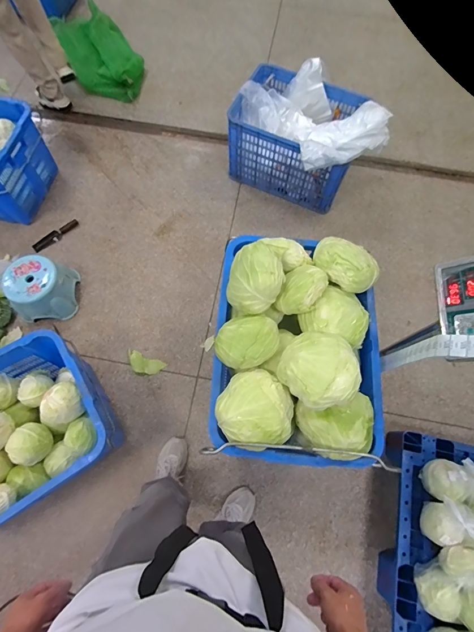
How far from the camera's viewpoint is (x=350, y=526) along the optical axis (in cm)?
120.6

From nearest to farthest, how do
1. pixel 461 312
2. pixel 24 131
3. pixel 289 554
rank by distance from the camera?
1. pixel 461 312
2. pixel 289 554
3. pixel 24 131

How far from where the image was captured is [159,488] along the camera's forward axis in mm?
816

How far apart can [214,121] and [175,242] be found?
87.2cm

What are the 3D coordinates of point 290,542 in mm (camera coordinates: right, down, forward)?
(194, 824, 1187)

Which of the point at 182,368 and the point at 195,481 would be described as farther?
the point at 182,368

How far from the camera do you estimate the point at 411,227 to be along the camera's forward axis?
171.0 centimetres

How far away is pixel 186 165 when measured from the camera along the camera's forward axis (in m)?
1.801

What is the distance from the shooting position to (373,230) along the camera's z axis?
5.547 feet

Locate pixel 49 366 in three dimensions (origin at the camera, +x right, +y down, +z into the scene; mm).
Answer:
(-741, 198, 1290)

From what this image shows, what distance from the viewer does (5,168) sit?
139.1 centimetres

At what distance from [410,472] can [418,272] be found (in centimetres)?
93.9

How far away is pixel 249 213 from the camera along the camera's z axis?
1697 mm

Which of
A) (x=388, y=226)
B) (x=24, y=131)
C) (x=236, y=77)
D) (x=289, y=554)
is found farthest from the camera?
(x=236, y=77)

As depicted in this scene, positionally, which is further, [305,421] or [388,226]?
[388,226]

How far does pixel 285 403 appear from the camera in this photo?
81.2cm

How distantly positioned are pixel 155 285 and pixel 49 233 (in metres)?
0.596

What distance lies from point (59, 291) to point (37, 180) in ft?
2.013

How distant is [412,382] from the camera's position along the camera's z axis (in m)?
1.397

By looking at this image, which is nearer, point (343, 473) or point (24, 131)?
point (343, 473)

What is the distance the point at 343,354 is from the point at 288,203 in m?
1.162

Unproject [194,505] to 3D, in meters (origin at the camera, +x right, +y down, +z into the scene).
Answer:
(-0.161, 0.713, 1.227)

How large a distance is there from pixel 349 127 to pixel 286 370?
1200mm
